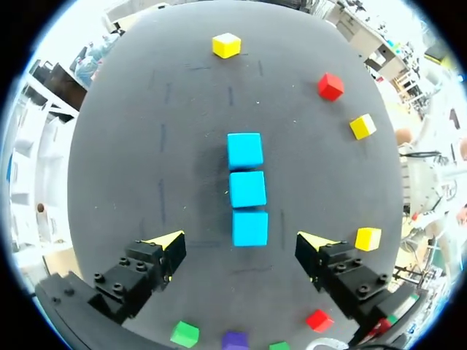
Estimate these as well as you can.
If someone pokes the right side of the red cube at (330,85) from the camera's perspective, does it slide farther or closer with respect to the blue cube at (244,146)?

Closer.

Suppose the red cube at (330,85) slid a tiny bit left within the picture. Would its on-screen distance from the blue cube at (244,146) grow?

No.

